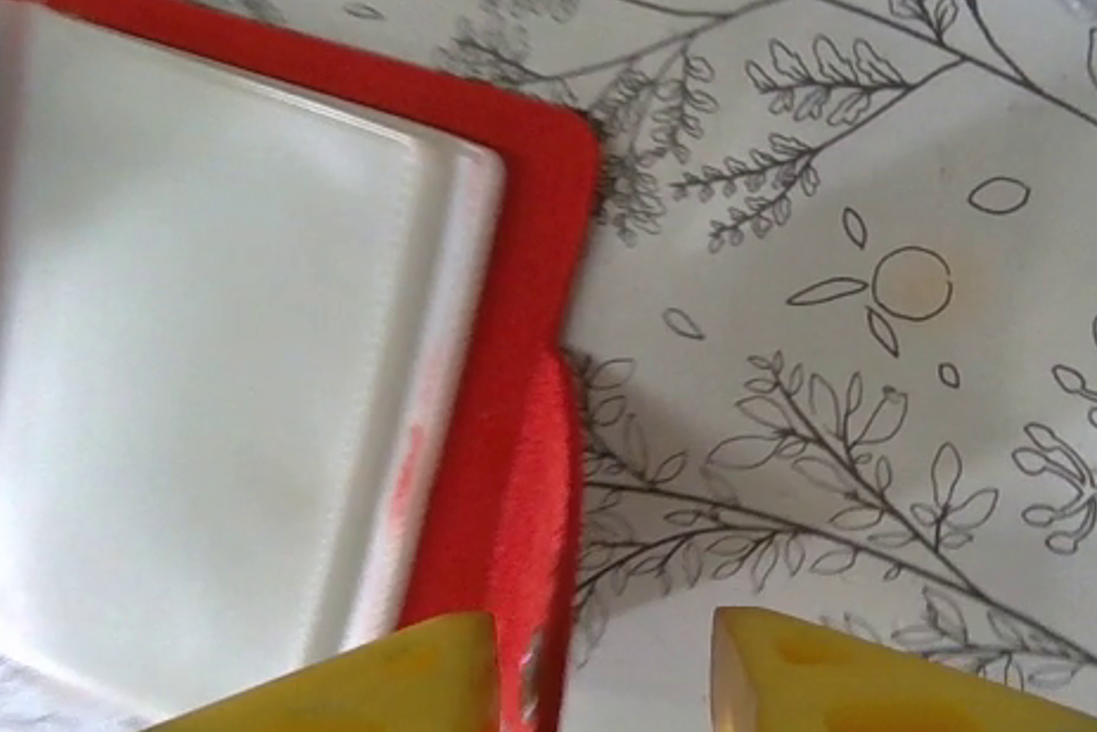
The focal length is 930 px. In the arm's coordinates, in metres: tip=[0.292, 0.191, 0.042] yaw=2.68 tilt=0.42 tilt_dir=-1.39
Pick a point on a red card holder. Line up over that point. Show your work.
Red card holder: pixel (505, 493)
Spot straight below the gripper: (661, 548)
Offset right in the picture ≈ -0.021 m
Offset up in the picture ≈ 0.006 m
Picture right, in the arm's axes = (cos(yaw), sin(yaw)) = (cos(2.68), sin(2.68)) = (-0.895, 0.445)
Picture up, in the arm's axes = (-sin(yaw), cos(yaw)) = (-0.445, -0.895)
Move = offset right × picture right + offset up × picture up = -0.021 × (-0.895, 0.445) + 0.006 × (-0.445, -0.895) = (0.016, -0.015) m
New position = tip + move = (0.292, 0.191) + (0.016, -0.015) = (0.308, 0.176) m
Length of the move = √(0.016² + (-0.015)²) = 0.022 m
Lined up before moving (within 0.02 m)? 0.022 ≥ 0.02, so no
